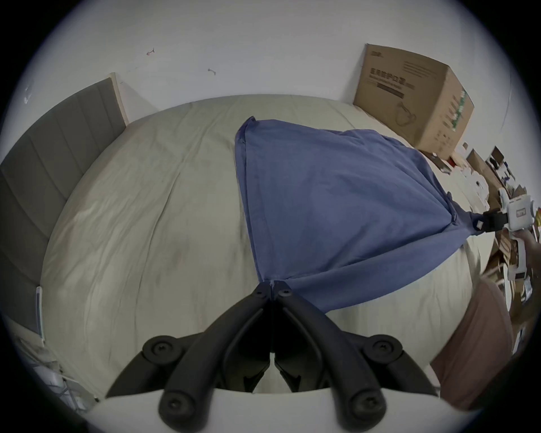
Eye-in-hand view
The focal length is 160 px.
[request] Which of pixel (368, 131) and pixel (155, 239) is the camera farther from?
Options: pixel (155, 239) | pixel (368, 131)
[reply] pixel (368, 131)
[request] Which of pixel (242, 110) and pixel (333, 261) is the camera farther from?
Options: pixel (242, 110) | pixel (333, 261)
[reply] pixel (242, 110)
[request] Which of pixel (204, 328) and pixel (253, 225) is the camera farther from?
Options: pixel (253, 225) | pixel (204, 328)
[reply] pixel (253, 225)
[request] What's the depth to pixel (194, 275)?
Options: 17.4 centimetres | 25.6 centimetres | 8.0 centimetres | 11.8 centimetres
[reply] 17.4 centimetres
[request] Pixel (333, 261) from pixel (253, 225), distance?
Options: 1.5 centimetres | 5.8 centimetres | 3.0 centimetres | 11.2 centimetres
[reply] 11.2 centimetres
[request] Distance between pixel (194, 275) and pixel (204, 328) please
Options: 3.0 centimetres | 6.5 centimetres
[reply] 6.5 centimetres
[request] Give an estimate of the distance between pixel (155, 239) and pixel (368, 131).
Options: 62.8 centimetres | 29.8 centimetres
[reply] 62.8 centimetres
